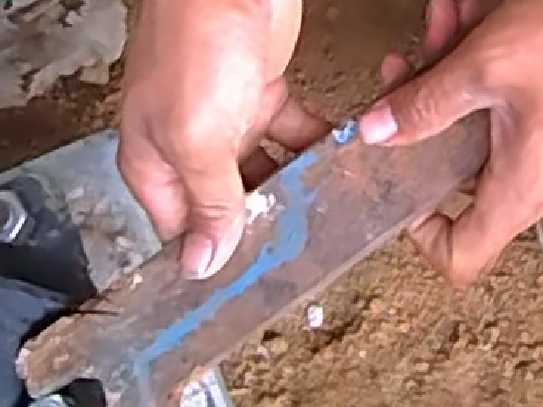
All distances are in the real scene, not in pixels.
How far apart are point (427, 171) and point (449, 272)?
40 mm

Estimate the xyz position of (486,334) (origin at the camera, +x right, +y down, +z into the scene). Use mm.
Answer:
(119, 72, 498)

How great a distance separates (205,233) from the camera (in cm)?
35.5

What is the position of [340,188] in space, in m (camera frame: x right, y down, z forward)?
(0.028, -0.006, 0.363)

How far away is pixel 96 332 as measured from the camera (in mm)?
365

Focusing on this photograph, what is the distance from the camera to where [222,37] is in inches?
12.74

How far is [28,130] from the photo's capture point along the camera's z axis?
59.1 cm

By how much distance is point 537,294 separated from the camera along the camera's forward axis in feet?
1.654

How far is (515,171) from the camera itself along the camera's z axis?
327 millimetres

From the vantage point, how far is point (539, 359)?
1.592ft

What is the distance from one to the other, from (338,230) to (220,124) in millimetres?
67

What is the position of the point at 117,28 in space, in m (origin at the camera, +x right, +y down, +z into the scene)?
(-0.106, -0.121, 0.631)

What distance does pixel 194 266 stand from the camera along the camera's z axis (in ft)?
1.161

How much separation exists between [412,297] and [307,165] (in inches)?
6.82

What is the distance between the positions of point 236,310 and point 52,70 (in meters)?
0.302

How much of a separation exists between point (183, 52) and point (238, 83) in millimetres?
22

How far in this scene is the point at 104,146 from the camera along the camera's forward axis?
0.484m

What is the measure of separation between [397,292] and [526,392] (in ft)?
0.288
